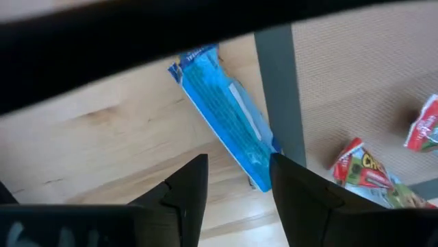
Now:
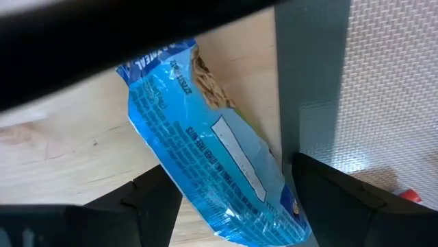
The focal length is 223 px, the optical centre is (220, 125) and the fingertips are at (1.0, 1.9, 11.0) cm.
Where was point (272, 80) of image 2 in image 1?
[256, 70]
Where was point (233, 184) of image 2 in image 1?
[243, 124]
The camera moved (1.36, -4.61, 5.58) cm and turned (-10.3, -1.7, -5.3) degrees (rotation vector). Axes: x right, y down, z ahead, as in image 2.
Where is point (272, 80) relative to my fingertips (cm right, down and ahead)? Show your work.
Match in image 1: (256, 70)
Lens distortion: small
Corrected for the turn = (256, 70) rotated by (10.3, 1.7, 5.3) degrees = (273, 29)
Disparity in y = 29 - 80 = -51 px
Pixels from centre = 29 - 125 = -96 px
Depth = (focal length × move down - pixels from centre × move ahead) / disparity = (223 × (-4.61) - (-96) × 5.58) / (-51) = (-1028.03 - (-535.68)) / (-51) = -492.35 / (-51) = 9.7 cm
Right of the camera = (x - centre x) × depth / focal length = (272 - 220) × 9.7 / 223 = 2.3 cm
Down from the camera = (y - centre y) × depth / focal length = (80 - 125) × 9.7 / 223 = -2.0 cm
Offset = (right, down, depth) - fingertips = (2.3, -2.0, 9.7) - (1.0, 1.9, 11.0) = (1.3, -3.9, -1.3) cm
Would the fingertips close on that exact spot? no
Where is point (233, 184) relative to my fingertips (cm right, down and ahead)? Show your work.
Match in image 1: (243, 124)
Lens distortion: small
Corrected for the turn = (243, 124) rotated by (10.3, 1.7, 5.3) degrees = (252, 86)
Disparity in y = 86 - 184 = -98 px
Pixels from centre = 86 - 125 = -39 px
Depth = (focal length × move down - pixels from centre × move ahead) / disparity = (223 × (-4.61) - (-39) × 5.58) / (-98) = (-1028.03 - (-217.62)) / (-98) = -810.41 / (-98) = 8.3 cm
Right of the camera = (x - centre x) × depth / focal length = (233 - 220) × 8.3 / 223 = 0.5 cm
Down from the camera = (y - centre y) × depth / focal length = (184 - 125) × 8.3 / 223 = 2.2 cm
Offset = (right, down, depth) - fingertips = (0.5, 2.2, 8.3) - (1.0, 1.9, 11.0) = (-0.5, 0.3, -2.7) cm
Would the fingertips close on that exact spot? maybe
